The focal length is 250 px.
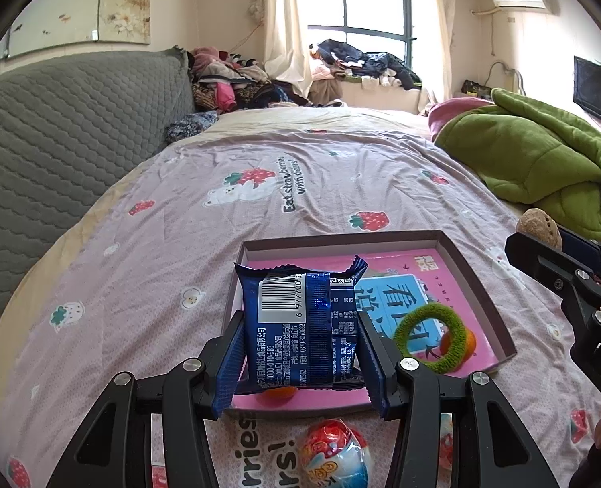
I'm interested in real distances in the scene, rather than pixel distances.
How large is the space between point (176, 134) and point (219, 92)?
0.656 metres

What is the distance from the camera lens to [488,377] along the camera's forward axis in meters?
0.058

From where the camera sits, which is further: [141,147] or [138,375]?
[141,147]

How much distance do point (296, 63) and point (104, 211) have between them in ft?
7.188

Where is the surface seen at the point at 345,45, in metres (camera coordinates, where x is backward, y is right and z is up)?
(-2.290, 0.537, 2.446)

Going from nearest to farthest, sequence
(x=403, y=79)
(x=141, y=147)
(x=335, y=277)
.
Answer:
(x=335, y=277)
(x=141, y=147)
(x=403, y=79)

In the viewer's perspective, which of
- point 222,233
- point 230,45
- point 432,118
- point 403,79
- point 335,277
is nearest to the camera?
point 335,277

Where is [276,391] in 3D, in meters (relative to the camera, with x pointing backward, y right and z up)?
(-0.181, -0.021, -0.123)

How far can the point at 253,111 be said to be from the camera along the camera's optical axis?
1.415 metres

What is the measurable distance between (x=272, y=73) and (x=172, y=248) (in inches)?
84.04

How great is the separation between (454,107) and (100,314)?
105.4 cm

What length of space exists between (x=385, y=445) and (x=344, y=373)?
0.135 metres

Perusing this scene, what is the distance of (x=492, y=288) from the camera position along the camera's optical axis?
0.276 m

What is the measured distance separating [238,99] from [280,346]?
1870 mm

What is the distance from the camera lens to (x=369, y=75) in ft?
7.243

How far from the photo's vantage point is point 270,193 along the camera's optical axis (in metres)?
0.489

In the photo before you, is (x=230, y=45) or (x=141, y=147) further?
(x=230, y=45)

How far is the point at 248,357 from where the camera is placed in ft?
0.318

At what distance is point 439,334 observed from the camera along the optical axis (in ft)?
0.763

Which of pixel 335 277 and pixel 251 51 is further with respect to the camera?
pixel 251 51

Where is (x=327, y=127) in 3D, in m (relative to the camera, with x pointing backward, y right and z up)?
(-0.967, 0.113, 0.494)

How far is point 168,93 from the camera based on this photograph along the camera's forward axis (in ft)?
3.408

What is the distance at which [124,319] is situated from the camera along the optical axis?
255 millimetres
